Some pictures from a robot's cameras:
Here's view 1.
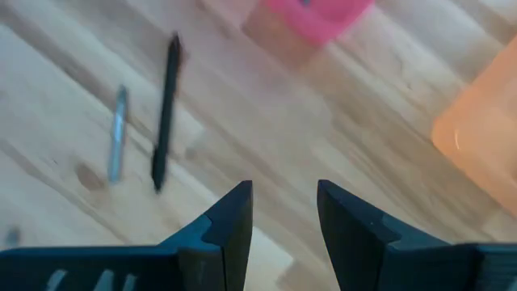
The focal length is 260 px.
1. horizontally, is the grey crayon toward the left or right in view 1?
left
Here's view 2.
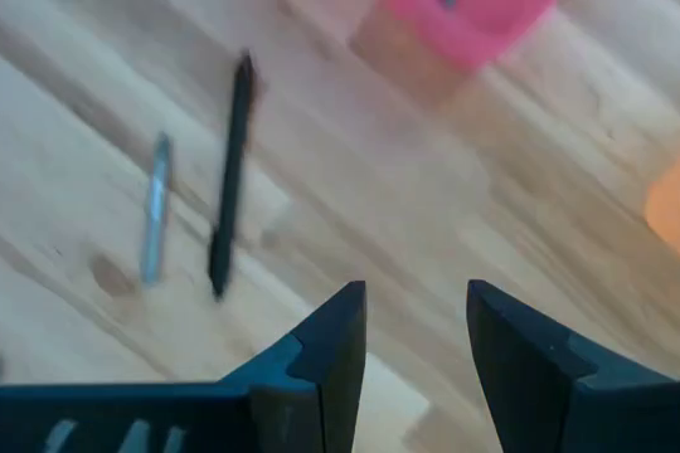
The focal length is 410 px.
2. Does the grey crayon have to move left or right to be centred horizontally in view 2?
right
